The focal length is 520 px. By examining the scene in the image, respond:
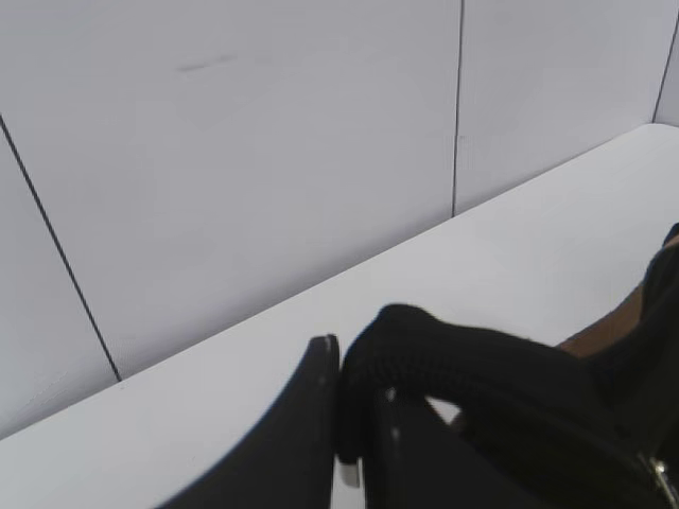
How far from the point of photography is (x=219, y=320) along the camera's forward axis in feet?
1.486

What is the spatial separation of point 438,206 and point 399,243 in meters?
0.059

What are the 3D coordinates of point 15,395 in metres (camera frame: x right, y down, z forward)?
(-0.230, 0.112, 0.373)

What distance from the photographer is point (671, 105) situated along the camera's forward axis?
71.3 cm

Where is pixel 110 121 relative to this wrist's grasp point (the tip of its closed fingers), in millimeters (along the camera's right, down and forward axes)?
(-149, -106, 216)

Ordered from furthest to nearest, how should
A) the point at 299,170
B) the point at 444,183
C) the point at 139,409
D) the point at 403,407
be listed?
1. the point at 444,183
2. the point at 299,170
3. the point at 139,409
4. the point at 403,407

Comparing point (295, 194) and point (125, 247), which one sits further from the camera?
point (295, 194)

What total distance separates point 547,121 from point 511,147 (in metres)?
0.059

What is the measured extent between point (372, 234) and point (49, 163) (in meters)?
0.291

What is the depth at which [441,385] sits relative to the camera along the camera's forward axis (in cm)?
9.6

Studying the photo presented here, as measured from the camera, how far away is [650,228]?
0.516 metres

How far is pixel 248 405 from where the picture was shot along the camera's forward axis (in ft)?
1.212

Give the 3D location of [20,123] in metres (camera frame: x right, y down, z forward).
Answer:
(-0.187, -0.066, 0.308)

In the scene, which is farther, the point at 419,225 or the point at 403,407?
the point at 419,225

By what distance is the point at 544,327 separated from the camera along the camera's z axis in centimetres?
41.3

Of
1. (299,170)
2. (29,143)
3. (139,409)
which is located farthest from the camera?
(299,170)

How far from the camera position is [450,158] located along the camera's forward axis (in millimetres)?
536

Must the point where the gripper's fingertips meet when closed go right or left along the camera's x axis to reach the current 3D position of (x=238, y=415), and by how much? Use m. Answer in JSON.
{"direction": "left", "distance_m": 0.073}

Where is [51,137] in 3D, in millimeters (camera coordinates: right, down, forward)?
(-175, -61, 320)

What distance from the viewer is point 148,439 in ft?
1.156

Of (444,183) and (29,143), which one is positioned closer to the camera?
(29,143)

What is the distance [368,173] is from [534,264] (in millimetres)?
173

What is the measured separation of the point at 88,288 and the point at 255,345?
130 millimetres

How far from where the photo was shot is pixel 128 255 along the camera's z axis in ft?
1.249

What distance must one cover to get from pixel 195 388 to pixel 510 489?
355 millimetres

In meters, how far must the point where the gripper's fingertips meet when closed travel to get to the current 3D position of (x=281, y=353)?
0.300

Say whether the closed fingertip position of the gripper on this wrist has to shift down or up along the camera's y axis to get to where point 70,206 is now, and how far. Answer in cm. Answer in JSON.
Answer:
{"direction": "up", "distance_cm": 5.2}
